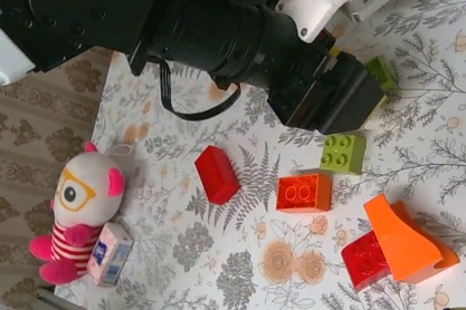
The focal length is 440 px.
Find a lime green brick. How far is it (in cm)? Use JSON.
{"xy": [343, 149], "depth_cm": 37.7}
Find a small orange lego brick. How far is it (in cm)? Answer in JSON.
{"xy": [302, 192], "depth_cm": 39.4}
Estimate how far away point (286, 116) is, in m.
0.318
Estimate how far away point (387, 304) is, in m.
0.335
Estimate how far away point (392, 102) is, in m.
0.379
